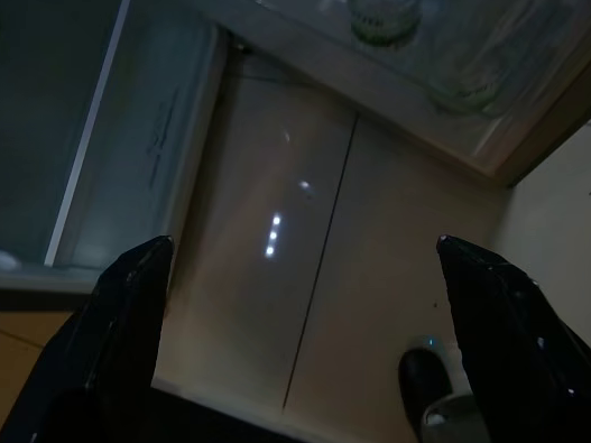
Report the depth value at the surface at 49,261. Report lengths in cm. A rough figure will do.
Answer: 51 cm
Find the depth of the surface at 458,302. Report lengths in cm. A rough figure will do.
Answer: 10 cm
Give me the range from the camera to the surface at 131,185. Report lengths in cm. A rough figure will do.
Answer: 64 cm
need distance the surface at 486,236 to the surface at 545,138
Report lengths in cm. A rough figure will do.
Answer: 25 cm
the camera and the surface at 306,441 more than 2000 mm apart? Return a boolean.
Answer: false
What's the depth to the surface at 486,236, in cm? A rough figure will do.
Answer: 69 cm
